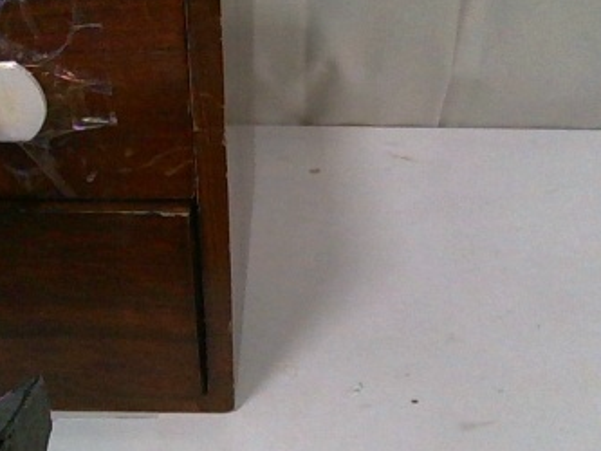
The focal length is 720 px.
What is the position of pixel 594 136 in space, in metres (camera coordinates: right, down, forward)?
(0.265, -0.081, 0.658)

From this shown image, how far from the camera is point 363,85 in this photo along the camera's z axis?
0.636m

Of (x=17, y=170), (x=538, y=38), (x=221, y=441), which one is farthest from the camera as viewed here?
(x=538, y=38)

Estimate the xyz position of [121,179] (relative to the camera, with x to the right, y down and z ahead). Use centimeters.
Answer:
(-7.1, -1.8, 28.1)

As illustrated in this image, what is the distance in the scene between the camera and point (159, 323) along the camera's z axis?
1.025ft

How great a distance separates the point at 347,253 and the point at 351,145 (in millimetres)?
170

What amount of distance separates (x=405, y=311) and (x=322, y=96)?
0.268 meters

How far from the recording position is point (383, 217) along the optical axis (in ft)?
1.739

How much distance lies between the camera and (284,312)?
429 mm

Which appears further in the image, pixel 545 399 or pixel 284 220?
pixel 284 220

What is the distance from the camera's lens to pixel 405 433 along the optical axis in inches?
13.67

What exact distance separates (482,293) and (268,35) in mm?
290

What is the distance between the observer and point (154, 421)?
346 millimetres

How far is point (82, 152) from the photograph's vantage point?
0.274 m

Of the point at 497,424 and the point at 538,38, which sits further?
the point at 538,38

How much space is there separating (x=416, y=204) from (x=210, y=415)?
0.259m

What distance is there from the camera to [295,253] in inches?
19.11

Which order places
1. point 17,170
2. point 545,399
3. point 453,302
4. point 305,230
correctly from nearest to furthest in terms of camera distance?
point 17,170
point 545,399
point 453,302
point 305,230

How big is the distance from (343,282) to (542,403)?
14.2 centimetres

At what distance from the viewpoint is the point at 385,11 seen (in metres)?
0.596

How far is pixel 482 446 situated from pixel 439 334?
0.277ft

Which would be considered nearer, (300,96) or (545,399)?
(545,399)

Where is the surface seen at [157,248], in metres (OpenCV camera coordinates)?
(-0.058, 0.009, 0.291)
